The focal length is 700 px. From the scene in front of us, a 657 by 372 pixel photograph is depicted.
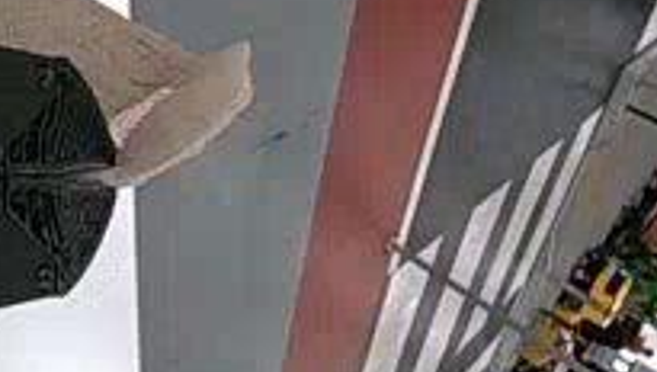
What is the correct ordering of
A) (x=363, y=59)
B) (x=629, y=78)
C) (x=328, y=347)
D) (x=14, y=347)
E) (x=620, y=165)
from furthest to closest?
(x=620, y=165)
(x=629, y=78)
(x=328, y=347)
(x=363, y=59)
(x=14, y=347)

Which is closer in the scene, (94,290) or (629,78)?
(94,290)

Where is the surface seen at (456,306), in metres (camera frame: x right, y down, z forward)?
(1.030, 0.961, 5.549)

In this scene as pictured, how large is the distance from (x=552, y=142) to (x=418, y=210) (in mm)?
2049

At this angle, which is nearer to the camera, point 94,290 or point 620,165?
point 94,290

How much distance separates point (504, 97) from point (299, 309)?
1.743m

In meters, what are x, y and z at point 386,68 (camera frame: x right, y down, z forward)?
(0.232, -0.466, 2.756)

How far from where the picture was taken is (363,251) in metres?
3.506

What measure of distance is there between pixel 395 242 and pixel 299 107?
1442 millimetres

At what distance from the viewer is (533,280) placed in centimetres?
745.6

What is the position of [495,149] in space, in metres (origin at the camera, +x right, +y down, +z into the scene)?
(1.039, -0.230, 4.292)

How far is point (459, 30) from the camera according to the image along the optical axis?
311.0 cm

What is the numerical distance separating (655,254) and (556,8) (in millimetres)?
7383

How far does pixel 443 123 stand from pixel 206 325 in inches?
61.97

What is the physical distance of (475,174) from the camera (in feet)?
13.954

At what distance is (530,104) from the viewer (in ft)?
14.543

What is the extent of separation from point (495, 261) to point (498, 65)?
246.4 cm

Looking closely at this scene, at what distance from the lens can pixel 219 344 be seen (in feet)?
9.281

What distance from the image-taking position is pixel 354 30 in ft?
8.024

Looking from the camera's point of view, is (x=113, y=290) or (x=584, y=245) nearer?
(x=113, y=290)

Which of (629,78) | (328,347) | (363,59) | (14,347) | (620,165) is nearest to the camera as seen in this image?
(14,347)

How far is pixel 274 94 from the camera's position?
2.269 m

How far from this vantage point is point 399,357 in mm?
4941
